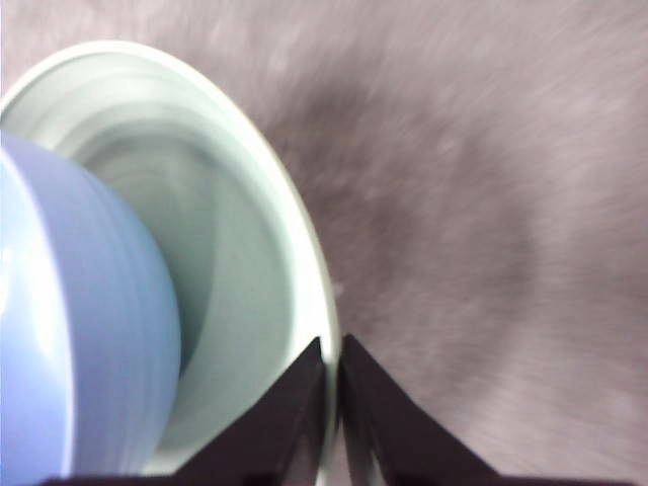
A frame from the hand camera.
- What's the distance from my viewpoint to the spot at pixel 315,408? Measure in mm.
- 94 millimetres
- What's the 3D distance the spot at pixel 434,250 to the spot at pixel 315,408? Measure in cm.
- 12.8 centimetres
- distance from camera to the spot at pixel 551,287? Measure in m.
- 0.184 metres
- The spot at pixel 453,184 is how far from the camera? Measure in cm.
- 21.3 centimetres
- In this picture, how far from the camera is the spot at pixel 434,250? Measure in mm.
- 208 millimetres
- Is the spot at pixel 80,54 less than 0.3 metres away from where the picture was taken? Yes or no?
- yes
